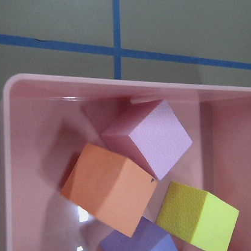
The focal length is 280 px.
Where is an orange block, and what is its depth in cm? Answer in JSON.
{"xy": [109, 190], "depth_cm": 26.6}
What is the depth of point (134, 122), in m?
0.293
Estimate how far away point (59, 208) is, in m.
0.311
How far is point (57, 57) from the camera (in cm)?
31.9
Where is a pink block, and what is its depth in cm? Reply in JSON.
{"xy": [151, 136], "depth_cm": 28.3}
